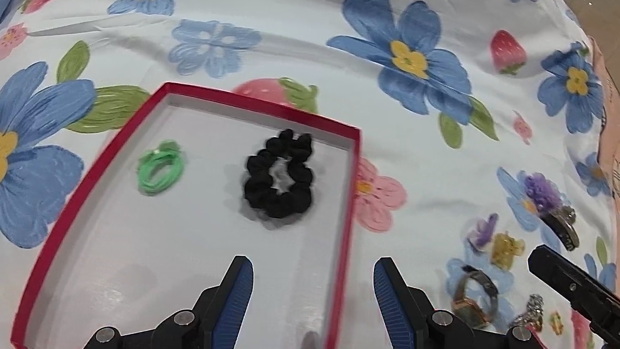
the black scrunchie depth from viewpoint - 21.3 centimeters.
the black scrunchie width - 5.1 centimeters.
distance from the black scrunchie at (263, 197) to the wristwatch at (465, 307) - 19.9 centimeters.
